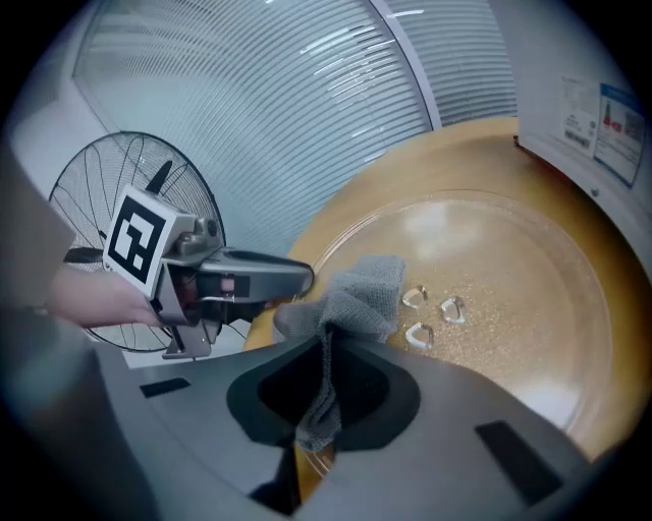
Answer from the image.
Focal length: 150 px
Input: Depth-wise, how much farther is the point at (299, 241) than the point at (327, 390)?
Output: Just about 16.3 cm.
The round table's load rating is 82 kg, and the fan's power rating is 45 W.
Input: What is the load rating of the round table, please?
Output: 82 kg
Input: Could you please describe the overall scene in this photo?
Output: A wrist or hand-held gripper camera looks down at a round, wood-coloured table with a clear circular surface on it, where a grey cloth and three small shiny objects can be seen. On the left, a hand is near another gripper-like device bearing a black-and-white square marker, with a fan behind it. Ribbed, translucent panels fill the background.
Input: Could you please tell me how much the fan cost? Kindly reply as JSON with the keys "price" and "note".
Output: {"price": null, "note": "The photo doesn't show what the fan cost, so I can't tell."}
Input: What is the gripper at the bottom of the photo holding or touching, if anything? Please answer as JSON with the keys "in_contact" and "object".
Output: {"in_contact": true, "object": "grey textured cloth"}
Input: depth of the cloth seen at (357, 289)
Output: 11.7 cm or so.
